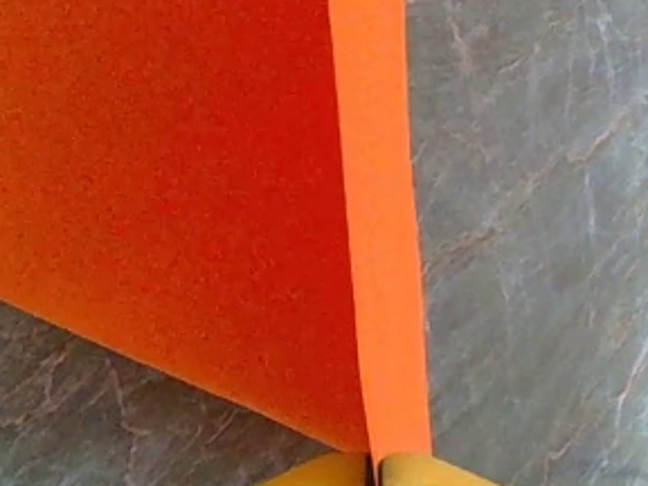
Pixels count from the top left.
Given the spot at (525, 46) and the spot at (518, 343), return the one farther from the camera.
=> spot at (518, 343)
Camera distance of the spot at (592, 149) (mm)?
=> 231
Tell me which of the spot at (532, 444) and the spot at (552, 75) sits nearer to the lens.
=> spot at (552, 75)
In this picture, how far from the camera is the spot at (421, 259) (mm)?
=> 182
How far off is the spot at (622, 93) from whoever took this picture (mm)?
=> 237
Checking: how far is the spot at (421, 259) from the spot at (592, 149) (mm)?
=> 77
